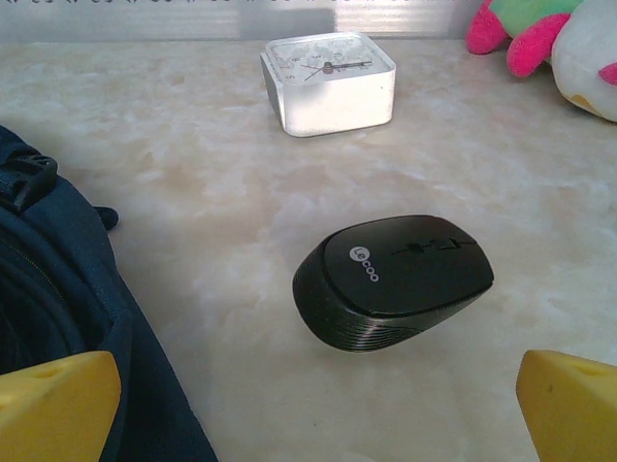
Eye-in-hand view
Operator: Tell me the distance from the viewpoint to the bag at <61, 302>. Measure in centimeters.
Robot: The camera is separated from the bag at <61, 302> by 14.8 cm.
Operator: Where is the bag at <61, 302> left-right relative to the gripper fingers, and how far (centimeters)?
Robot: The sideways correction needed to align the end effector with the bag at <61, 302> is 9.4 cm to the left.
